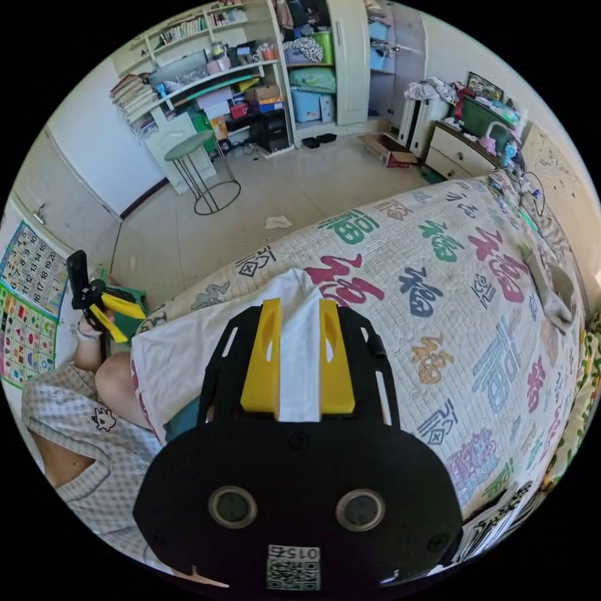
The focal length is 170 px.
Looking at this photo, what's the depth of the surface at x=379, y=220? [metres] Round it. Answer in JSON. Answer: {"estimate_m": 0.30}
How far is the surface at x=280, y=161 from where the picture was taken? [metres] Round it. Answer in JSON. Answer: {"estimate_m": 1.18}
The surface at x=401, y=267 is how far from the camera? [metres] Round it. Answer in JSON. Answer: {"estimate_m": 0.26}
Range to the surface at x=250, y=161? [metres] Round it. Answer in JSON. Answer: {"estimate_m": 1.24}
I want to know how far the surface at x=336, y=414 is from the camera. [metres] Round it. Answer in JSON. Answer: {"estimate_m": 0.06}
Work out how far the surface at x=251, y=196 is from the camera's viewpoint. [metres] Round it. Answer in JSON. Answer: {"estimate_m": 1.05}
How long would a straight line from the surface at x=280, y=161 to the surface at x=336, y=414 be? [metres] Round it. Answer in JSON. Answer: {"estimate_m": 1.67}
